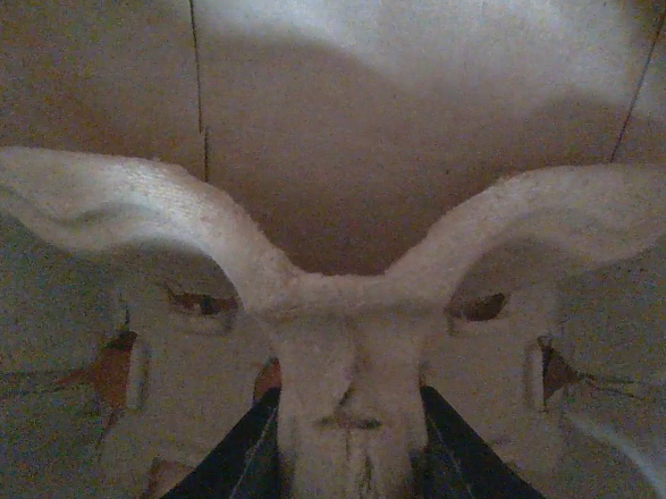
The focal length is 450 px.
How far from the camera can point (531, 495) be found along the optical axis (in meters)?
0.055

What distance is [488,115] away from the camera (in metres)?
0.130

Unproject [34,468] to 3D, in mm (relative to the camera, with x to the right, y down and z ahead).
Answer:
(-80, 59, 119)

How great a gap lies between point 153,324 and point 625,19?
158 mm

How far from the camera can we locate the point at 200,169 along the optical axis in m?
0.139

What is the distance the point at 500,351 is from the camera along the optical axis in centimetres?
12.0

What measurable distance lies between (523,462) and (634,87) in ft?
0.370

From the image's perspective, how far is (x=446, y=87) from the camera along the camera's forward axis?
5.07 inches

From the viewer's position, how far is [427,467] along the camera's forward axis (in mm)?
76

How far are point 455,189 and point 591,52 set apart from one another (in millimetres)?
53

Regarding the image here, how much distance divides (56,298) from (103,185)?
0.051m

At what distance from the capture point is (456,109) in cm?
13.0

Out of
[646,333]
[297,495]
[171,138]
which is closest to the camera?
[297,495]

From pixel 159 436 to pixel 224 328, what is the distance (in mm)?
37

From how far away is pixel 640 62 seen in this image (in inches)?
4.88

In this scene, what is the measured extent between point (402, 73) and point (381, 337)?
0.086 meters

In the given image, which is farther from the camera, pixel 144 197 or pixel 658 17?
pixel 658 17

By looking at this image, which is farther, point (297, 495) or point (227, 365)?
point (227, 365)

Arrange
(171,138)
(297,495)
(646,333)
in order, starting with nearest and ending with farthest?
(297,495)
(646,333)
(171,138)

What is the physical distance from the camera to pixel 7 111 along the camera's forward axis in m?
0.136

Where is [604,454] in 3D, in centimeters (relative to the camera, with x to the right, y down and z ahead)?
(7.8, 5.9, 12.4)

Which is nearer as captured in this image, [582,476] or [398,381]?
[398,381]

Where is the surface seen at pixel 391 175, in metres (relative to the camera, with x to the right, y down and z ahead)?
(0.018, -0.023, 0.136)
